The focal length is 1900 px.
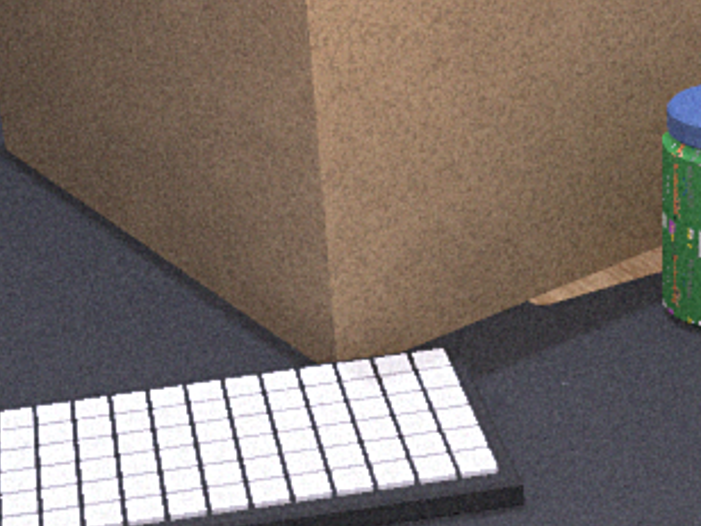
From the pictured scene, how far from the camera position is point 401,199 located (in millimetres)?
962

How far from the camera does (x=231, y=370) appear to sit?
3.260 feet

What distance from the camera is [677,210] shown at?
3.194 ft

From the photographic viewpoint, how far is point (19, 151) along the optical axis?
1.258 meters

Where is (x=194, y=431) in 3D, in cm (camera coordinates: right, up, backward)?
(-7.5, -8.2, -91.6)

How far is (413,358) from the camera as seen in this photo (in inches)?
37.84

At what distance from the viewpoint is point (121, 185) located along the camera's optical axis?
44.60 inches

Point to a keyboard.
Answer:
(117, 481)

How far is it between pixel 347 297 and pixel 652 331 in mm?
162

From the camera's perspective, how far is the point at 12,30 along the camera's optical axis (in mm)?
1201

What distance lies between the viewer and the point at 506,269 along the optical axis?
3.352 feet

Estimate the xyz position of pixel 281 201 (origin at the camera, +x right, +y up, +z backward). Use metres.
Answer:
(-0.036, 0.031, -0.970)
